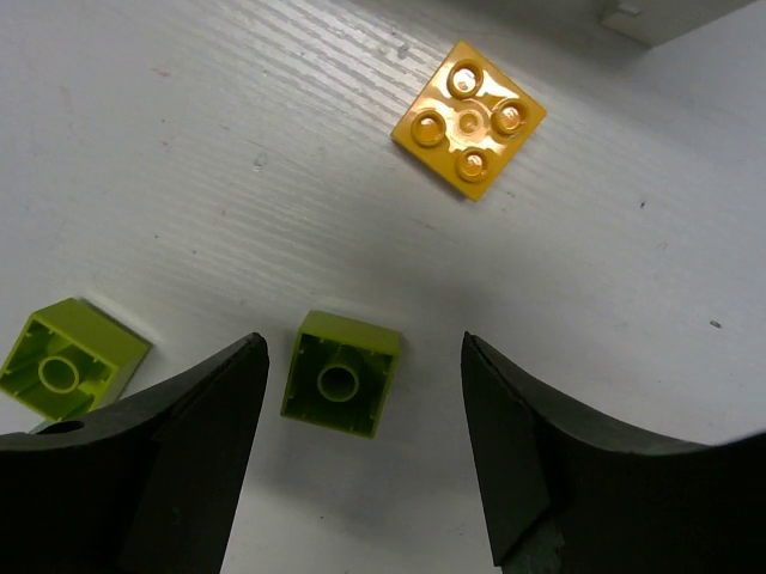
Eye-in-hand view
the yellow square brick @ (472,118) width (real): 3.1 centimetres
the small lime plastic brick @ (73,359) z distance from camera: 15.1 centimetres
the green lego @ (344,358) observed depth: 14.8 centimetres
